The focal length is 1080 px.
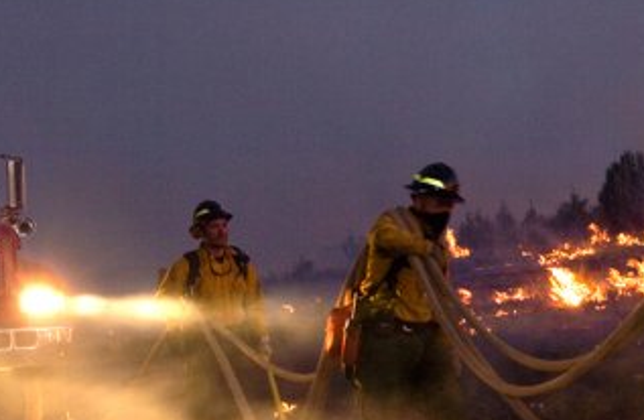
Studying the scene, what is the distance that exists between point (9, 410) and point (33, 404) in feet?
0.94

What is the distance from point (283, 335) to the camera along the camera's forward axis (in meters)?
23.8

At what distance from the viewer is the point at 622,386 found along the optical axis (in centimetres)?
926

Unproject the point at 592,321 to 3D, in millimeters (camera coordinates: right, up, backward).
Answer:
(4018, -1658, -15690)

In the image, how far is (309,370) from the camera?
17.6 metres

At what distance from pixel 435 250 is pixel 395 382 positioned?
2.81 feet

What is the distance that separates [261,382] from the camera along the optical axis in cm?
1104

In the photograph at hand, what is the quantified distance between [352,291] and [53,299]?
356 centimetres

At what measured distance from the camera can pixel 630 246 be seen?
32.3 metres

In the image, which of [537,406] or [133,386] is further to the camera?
[133,386]

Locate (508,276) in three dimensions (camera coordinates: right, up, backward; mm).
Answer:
(5528, -1979, -31458)

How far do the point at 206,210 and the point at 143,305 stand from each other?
1.02 meters

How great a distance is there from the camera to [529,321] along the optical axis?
17547mm

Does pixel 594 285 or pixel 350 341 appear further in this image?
pixel 594 285

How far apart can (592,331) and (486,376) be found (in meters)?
8.47

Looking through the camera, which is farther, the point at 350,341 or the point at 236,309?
the point at 236,309

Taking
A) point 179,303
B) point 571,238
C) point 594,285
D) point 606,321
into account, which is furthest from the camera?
point 571,238

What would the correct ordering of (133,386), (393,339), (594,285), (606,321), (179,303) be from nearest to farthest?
(393,339) < (179,303) < (133,386) < (606,321) < (594,285)

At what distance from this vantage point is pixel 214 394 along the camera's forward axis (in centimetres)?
877

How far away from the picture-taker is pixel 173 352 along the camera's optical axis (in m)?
9.06

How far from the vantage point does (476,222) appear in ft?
226

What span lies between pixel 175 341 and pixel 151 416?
339 centimetres

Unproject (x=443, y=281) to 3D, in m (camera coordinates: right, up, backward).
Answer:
(0.72, -0.42, -6.30)
